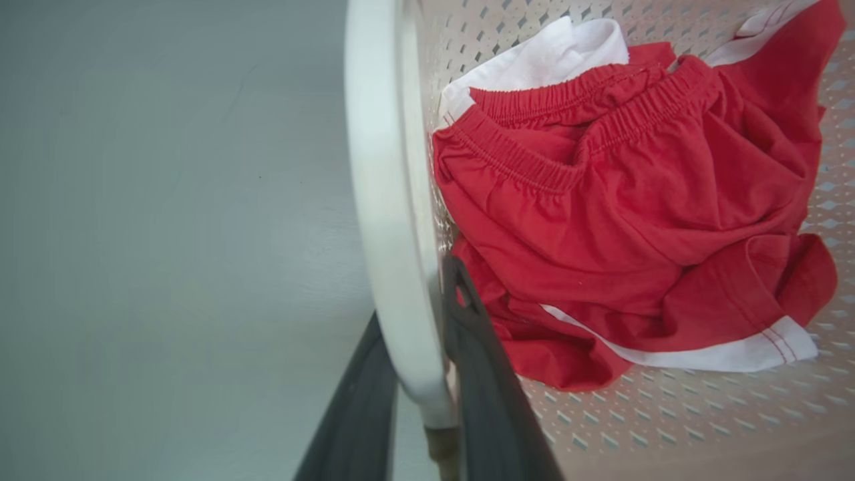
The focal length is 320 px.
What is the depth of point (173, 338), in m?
0.21
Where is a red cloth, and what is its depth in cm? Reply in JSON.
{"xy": [634, 220], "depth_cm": 16.9}
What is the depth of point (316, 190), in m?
0.22
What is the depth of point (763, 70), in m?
0.18
